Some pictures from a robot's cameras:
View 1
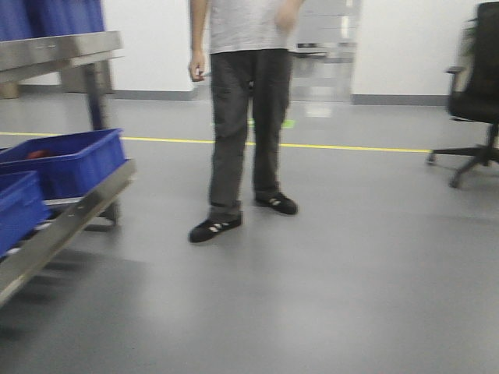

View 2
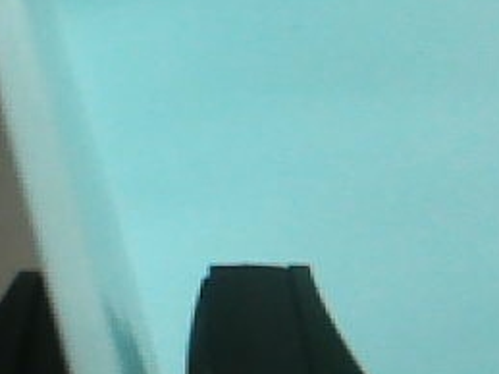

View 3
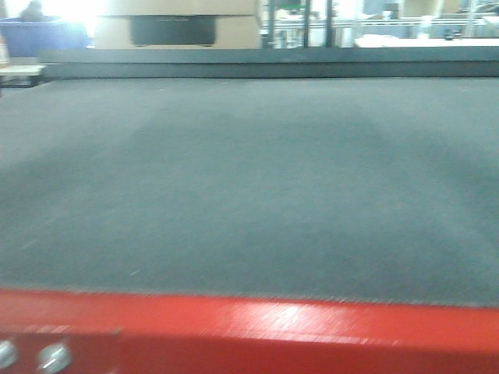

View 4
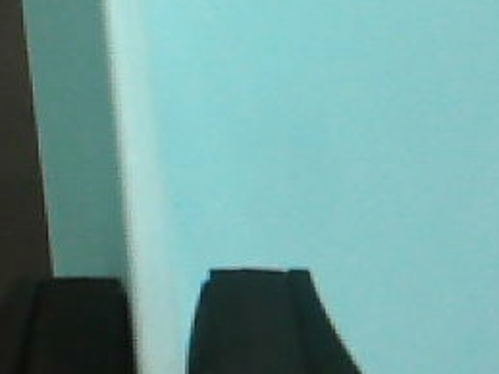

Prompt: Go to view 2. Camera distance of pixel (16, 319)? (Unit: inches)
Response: 4.0

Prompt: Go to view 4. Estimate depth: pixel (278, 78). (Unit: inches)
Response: 8.3

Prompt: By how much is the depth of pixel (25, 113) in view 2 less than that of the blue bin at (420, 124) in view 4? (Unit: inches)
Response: 4.1

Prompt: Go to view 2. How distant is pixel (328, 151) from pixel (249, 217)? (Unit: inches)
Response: 1.0

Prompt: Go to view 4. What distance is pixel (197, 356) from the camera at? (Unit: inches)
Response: 3.8

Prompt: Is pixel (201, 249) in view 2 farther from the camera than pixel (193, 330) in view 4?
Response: Yes

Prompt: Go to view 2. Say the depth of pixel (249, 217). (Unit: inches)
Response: 9.1

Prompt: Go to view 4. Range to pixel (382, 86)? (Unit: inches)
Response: 8.5

